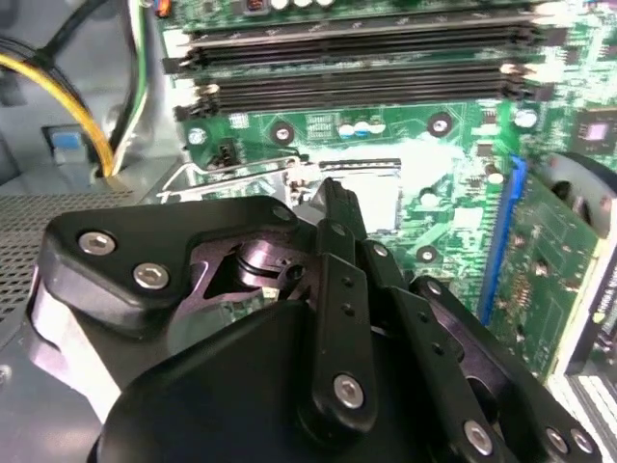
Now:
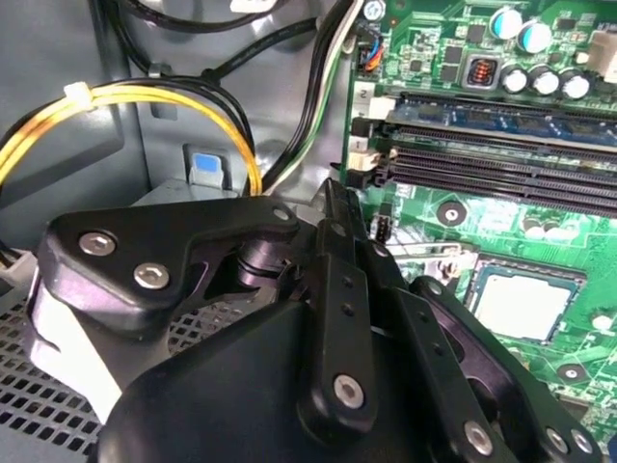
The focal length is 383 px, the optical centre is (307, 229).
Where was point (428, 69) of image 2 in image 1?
[219, 8]
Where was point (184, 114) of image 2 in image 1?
[33, 98]
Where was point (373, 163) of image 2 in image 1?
[195, 96]
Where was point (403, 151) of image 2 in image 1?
[220, 83]
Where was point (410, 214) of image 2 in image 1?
[250, 142]
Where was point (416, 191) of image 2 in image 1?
[248, 120]
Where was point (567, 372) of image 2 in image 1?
[424, 255]
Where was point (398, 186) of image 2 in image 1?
[231, 119]
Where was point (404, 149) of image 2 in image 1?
[220, 81]
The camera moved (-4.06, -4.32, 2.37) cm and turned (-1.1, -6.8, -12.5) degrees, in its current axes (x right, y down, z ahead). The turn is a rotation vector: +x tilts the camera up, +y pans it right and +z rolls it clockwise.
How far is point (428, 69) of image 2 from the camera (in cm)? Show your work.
Same point in image 1: (219, 8)
Lens distortion: small
Corrected for the turn = (219, 8) rotated by (1.1, 6.8, 12.5) degrees = (315, -8)
Disparity in x = 315 − 428 = -113 px
Pixels from centre = 315 − 307 = 8 px
Depth = (focal length × move right − pixels from centre × move ahead) / disparity = (383 × (-4.06) − 8 × 2.37) / (-113) = (-1554.98 − 18.96) / (-113) = -1573.94 / (-113) = 13.9 cm
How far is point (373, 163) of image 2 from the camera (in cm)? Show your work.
Same point in image 1: (195, 96)
Lens distortion: small
Corrected for the turn = (195, 96) rotated by (1.1, 6.8, 12.5) degrees = (273, 75)
Disparity in x = 273 − 373 = -100 px
Pixels from centre = 273 − 307 = -34 px
Depth = (focal length × move right − pixels from centre × move ahead) / disparity = (383 × (-4.06) − (-34) × 2.37) / (-100) = (-1554.98 − (-80.58)) / (-100) = -1474.4 / (-100) = 14.7 cm
